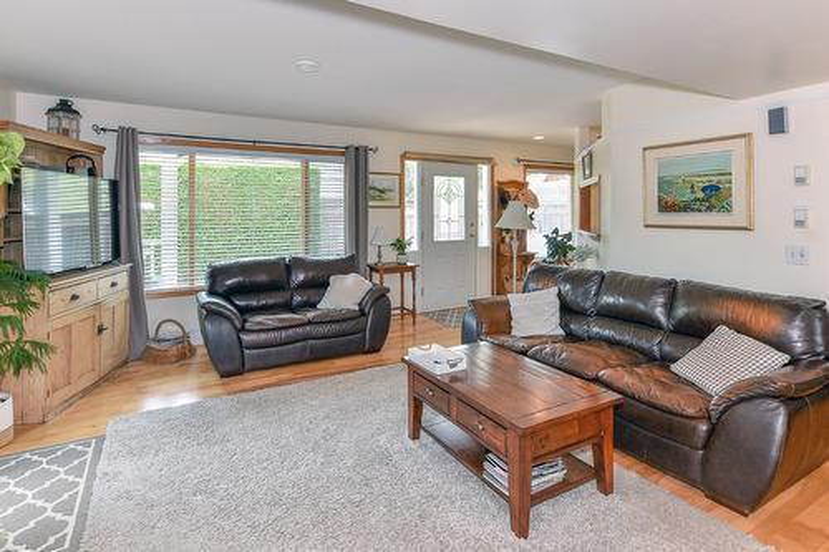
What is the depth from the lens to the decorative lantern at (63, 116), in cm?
408.6
